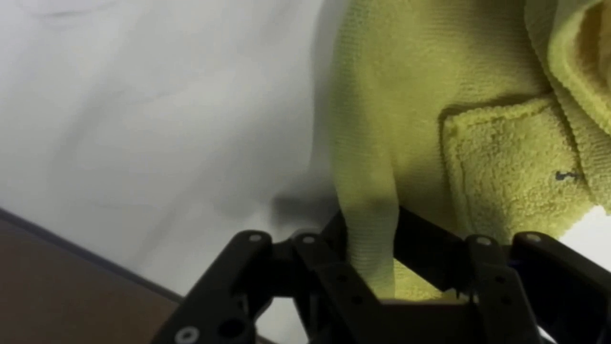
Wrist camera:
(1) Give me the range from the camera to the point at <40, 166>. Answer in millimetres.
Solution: 152 millimeters
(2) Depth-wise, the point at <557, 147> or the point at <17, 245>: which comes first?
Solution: The point at <557, 147>
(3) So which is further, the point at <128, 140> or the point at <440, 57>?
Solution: The point at <128, 140>
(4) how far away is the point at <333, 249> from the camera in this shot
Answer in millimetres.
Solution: 128 millimeters
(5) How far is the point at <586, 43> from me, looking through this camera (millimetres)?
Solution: 116 millimeters
